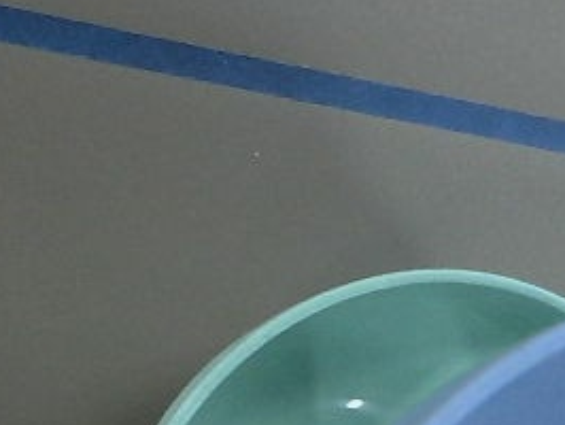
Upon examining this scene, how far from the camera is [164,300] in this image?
267 mm

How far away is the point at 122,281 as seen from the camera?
264 mm

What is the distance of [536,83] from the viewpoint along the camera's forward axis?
30.6 cm

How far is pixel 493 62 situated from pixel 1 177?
148 millimetres

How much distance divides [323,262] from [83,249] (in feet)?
0.23

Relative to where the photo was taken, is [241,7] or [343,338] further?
[241,7]

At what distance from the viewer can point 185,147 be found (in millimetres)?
271

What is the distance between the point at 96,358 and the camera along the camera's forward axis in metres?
0.26

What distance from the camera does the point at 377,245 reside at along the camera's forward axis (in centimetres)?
28.8

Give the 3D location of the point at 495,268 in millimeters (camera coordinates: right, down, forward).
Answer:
(63, 17, 300)

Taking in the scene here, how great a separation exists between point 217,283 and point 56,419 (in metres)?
0.06

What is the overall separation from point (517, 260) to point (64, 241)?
13.5cm

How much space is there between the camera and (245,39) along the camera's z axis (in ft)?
0.91

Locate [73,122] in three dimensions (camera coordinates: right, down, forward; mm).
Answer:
(-56, -24, 261)

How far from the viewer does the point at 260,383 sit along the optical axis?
0.25m

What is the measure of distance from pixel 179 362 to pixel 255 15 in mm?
99

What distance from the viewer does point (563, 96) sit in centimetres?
30.9

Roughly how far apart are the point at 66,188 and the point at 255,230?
0.05m

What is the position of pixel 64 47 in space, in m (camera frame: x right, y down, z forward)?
(-0.058, -0.044, 0.261)
